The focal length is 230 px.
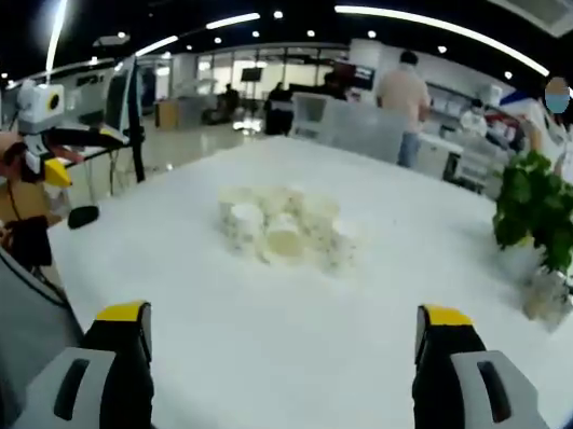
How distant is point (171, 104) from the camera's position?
4386 mm

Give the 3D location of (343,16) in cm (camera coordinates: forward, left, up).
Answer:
(317.2, -116.8, 390.3)

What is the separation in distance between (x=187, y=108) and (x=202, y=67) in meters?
1.38

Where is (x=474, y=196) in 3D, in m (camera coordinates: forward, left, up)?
(0.825, -0.900, 0.075)

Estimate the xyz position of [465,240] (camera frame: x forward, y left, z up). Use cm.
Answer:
(49.9, -50.4, -7.9)

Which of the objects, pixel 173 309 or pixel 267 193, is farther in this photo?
pixel 267 193

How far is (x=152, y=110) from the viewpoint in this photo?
15.779 ft

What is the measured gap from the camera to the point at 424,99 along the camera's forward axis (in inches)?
72.54

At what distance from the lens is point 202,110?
15.850ft

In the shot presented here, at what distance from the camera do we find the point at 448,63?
3.03 meters

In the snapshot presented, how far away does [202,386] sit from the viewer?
195 millimetres

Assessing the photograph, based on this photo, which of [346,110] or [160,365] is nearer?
[160,365]

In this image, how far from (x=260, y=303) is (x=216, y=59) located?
20.818ft

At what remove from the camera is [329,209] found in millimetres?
414

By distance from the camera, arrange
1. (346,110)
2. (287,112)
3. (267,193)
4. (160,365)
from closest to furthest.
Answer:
1. (160,365)
2. (267,193)
3. (346,110)
4. (287,112)

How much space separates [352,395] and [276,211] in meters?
0.34

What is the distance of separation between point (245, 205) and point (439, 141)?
115.51 inches

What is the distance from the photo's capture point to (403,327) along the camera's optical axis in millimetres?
286

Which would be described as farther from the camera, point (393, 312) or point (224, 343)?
point (393, 312)

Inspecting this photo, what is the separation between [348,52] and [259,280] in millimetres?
5739

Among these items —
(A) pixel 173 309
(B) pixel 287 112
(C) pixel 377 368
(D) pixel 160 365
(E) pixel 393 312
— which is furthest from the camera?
(B) pixel 287 112

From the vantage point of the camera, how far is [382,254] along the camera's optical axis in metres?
0.44

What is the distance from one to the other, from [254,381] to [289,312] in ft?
0.38
